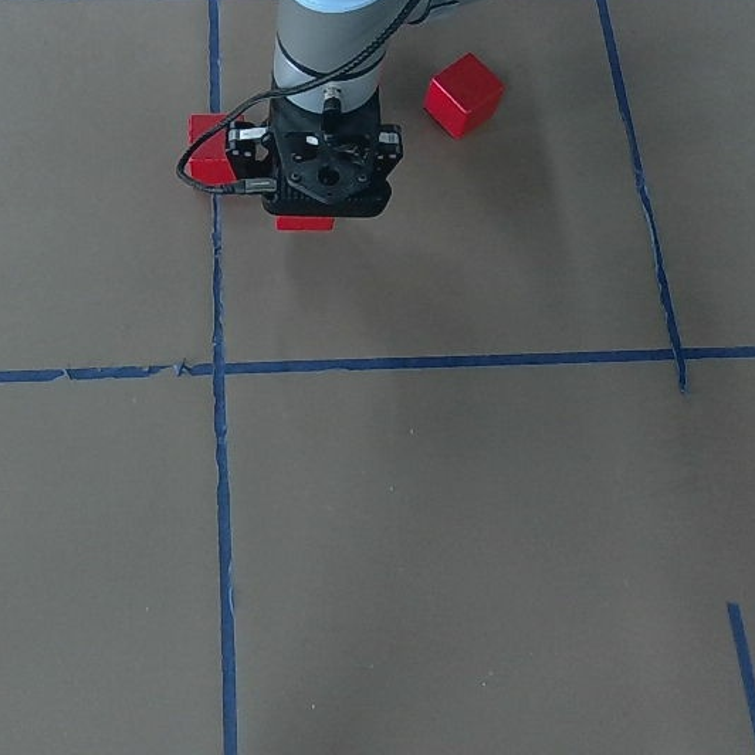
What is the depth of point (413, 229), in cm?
89.5
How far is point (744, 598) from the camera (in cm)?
77.5
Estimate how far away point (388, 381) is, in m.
0.84
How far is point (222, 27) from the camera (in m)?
0.97
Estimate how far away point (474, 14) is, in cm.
100.2
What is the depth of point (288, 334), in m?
0.85
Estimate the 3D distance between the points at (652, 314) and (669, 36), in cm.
31.1
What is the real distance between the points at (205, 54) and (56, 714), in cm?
59.3
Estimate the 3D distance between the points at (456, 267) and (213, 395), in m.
0.25
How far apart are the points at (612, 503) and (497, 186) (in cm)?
29.9
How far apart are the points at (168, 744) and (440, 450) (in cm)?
30.6
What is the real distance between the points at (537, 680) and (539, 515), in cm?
12.3
